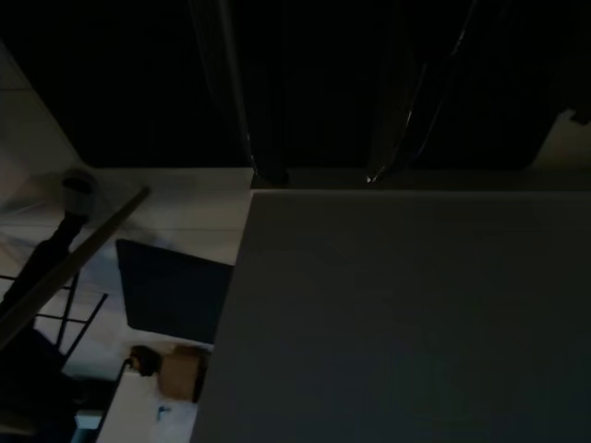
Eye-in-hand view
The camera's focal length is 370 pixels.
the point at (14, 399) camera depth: 96 cm.
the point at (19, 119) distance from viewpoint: 97 cm.
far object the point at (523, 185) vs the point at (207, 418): The point at (523, 185).
